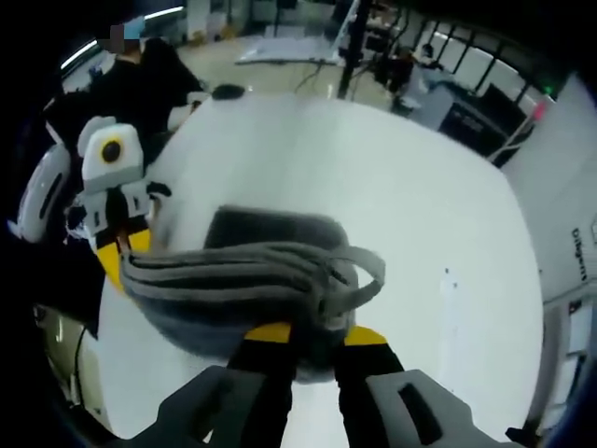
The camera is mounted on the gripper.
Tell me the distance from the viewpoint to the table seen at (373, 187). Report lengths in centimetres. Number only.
33.5
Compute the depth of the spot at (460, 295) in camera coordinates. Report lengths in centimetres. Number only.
26.7
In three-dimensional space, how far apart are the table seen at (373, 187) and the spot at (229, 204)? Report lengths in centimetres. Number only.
24.5
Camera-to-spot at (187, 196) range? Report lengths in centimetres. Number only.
27.5
